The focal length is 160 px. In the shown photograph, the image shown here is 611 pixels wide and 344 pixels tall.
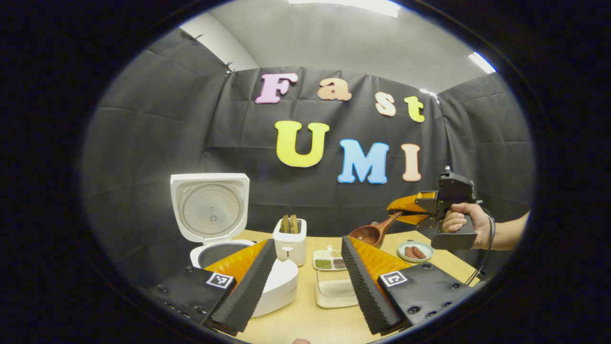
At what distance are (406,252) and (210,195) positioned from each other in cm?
87.0

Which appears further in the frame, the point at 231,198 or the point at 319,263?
the point at 319,263

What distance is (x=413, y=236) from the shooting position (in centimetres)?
73.7

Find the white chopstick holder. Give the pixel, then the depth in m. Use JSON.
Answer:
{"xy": [289, 246], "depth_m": 0.527}

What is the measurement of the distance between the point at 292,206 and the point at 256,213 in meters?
0.269

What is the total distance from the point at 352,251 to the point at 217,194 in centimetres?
42.5

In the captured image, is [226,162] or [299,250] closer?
[299,250]

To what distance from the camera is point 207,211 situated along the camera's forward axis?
386 millimetres

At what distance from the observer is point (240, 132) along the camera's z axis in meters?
0.951

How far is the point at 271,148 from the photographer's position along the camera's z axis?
962 mm

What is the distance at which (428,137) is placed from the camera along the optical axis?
3.014ft

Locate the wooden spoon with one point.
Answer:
(371, 234)

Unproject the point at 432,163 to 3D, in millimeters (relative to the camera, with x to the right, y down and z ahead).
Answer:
(1040, -96, 923)

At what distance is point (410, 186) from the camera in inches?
37.67

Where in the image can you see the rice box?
(334,289)

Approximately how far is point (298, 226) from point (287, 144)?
0.579 m

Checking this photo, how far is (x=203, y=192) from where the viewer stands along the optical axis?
36.3cm

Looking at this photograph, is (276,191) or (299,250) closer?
(299,250)

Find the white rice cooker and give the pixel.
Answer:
(267, 286)

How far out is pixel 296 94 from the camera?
3.192ft

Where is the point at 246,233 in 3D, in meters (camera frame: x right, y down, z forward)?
(-0.384, 0.442, 0.870)
